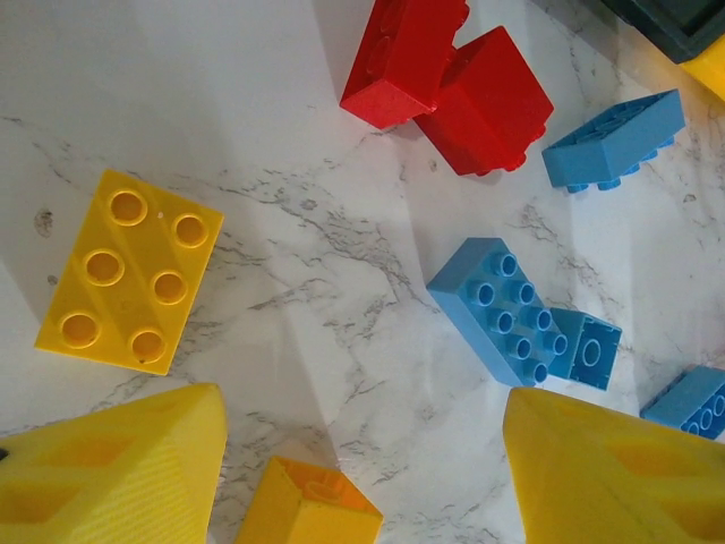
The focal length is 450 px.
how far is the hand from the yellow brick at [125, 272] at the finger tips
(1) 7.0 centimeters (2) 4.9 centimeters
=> 1
